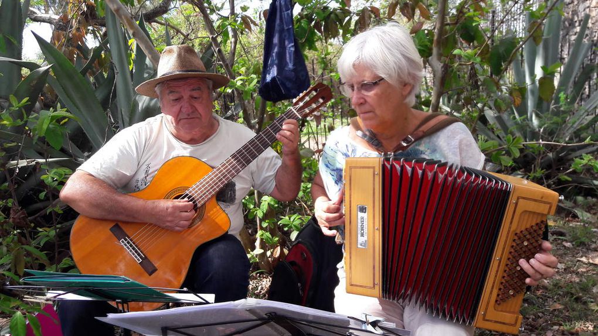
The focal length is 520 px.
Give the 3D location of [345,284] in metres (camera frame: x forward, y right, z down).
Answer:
(2.19, 0.19, 0.49)

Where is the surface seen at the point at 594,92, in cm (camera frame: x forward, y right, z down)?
(576, 325, -84)

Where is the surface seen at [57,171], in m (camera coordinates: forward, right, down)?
(2.71, -1.25, 0.02)

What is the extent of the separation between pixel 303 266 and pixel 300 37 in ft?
4.59

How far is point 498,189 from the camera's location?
5.74 feet

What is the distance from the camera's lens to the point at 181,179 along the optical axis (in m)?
2.49

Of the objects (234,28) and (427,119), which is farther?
(234,28)

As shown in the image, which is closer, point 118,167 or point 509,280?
point 509,280

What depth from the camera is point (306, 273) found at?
2426 mm

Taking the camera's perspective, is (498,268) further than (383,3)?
No

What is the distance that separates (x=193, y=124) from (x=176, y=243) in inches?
23.1

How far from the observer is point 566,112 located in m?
5.09

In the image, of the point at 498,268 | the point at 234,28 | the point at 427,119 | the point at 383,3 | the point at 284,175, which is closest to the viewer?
the point at 498,268

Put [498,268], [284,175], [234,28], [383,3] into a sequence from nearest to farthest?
[498,268] → [284,175] → [234,28] → [383,3]

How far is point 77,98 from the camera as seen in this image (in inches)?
128

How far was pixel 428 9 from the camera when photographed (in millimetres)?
3523

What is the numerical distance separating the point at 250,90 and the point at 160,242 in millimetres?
1047

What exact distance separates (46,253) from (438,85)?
271 centimetres

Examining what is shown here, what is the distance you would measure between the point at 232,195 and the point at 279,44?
0.81 meters

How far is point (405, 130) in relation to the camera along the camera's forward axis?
2.21 meters

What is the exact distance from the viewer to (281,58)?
2.67 m

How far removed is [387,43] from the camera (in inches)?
82.7

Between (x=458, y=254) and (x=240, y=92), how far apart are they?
189 centimetres
